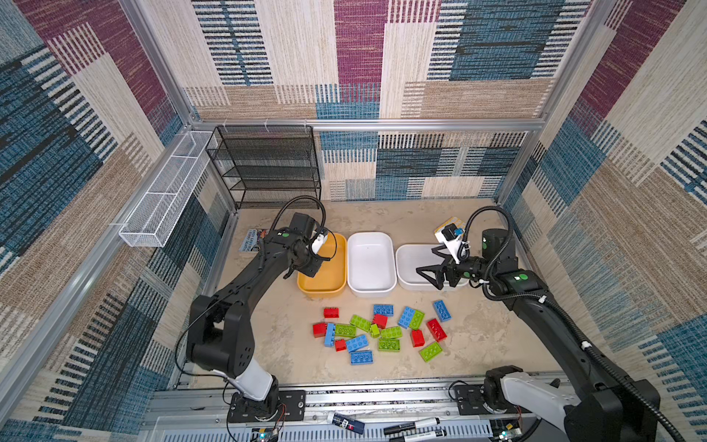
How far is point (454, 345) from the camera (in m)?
0.851
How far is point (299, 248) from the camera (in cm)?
65.0
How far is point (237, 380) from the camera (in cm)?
51.4
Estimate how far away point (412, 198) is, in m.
1.283
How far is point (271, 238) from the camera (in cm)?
62.6
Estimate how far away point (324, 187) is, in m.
1.215
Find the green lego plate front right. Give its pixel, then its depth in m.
(432, 351), 0.830 m
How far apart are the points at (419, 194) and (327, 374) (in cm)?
82.9
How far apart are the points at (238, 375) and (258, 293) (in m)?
0.138
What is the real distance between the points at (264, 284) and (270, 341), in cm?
39.9
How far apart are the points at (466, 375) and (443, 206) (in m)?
0.672
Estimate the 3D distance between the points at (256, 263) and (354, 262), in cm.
52.4
